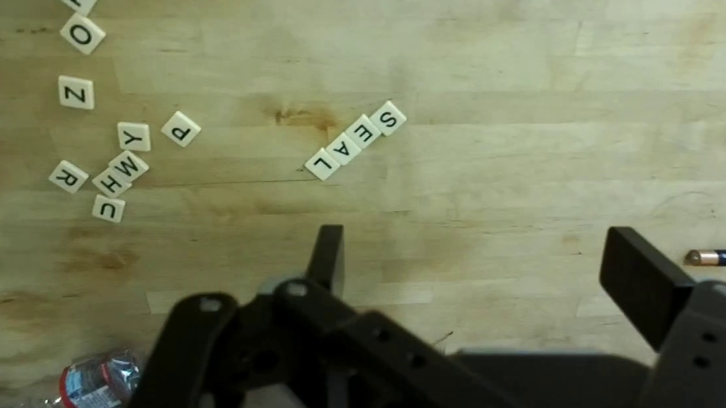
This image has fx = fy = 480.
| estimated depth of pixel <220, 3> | 29 centimeters. |
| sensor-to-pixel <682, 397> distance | 7 centimeters. |
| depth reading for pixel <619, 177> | 36 centimeters. |
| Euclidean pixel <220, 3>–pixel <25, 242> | 23 centimeters. |
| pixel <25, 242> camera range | 37 centimeters. |
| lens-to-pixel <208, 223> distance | 37 centimeters. |
